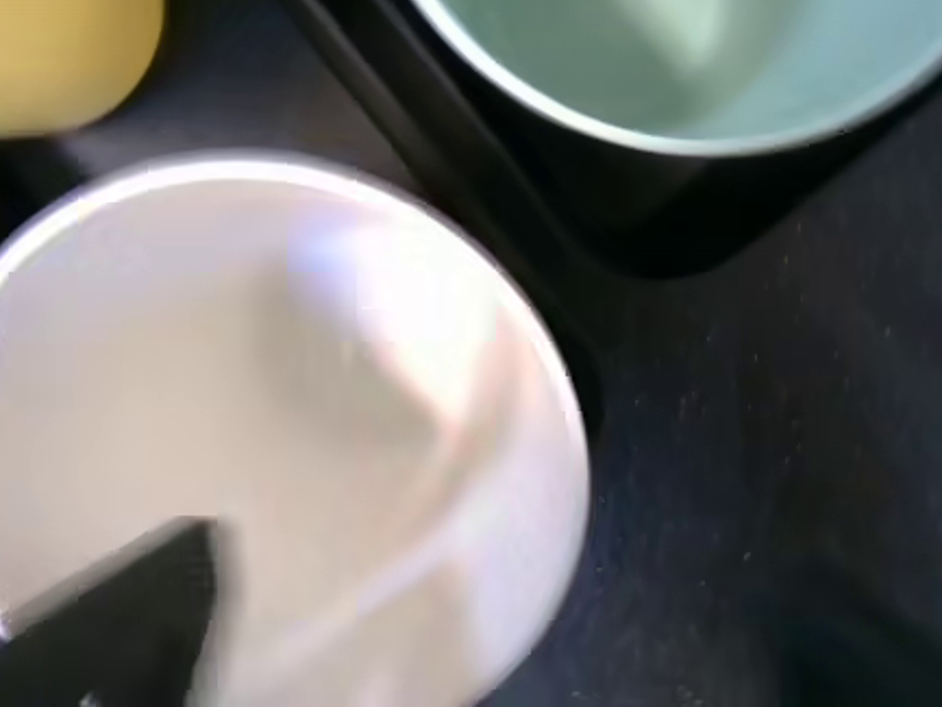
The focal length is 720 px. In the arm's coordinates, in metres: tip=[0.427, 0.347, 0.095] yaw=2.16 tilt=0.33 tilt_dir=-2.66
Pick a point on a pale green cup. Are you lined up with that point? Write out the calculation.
Pale green cup: pixel (697, 40)
Spot straight below the gripper: (486, 411)
Offset right in the picture ≈ 0.044 m
Offset up in the picture ≈ 0.085 m
Picture right, in the arm's axes = (cos(yaw), sin(yaw)) = (cos(2.16), sin(2.16)) = (-0.556, 0.831)
Picture up, in the arm's axes = (-sin(yaw), cos(yaw)) = (-0.831, -0.556)
Move = offset right * picture right + offset up * picture up = 0.044 * (-0.556, 0.831) + 0.085 * (-0.831, -0.556) = (-0.095, -0.011) m
Target = tip + move = (0.427, 0.347) + (-0.095, -0.011) = (0.332, 0.336) m
Distance to move = sqrt((-0.095)^2 + (-0.011)^2) = 0.096 m
Lined up (within 0.02 m)? 0.096 >= 0.02, so no
